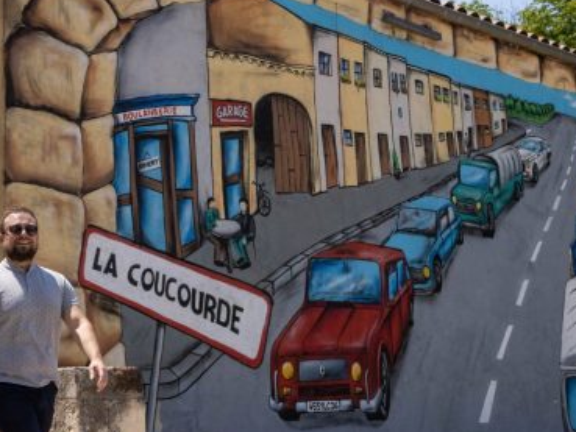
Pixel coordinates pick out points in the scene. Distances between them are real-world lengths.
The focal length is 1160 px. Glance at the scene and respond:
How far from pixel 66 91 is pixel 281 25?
328cm

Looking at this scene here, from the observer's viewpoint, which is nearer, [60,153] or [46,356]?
[46,356]

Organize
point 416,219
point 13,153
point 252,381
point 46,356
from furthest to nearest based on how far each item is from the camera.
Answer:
point 416,219 > point 252,381 > point 13,153 > point 46,356

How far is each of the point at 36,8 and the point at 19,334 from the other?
5373 millimetres

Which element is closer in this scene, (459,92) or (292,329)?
(292,329)

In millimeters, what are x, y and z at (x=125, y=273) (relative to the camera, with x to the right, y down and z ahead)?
(-1471, 525, 10429)

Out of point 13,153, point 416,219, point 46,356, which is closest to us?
point 46,356

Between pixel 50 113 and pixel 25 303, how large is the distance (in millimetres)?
4864

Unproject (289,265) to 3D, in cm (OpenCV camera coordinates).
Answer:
(1, 52, 1214)

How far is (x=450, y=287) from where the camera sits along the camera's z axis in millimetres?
14232

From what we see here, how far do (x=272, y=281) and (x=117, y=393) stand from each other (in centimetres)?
436

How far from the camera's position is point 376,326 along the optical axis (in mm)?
12802

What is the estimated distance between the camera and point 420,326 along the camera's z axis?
13.6 m

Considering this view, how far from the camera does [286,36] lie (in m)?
12.7

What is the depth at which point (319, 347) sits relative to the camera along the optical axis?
12149 millimetres

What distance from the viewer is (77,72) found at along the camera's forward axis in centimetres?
1036

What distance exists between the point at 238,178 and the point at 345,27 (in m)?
2.86

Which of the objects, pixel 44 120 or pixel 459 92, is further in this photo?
pixel 459 92

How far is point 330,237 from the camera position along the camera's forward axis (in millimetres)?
12739

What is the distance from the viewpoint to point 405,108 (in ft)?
47.4

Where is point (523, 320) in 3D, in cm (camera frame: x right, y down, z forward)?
(304, 136, 1546)

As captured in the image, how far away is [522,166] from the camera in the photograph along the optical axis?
642 inches

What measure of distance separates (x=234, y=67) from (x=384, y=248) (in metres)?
2.86
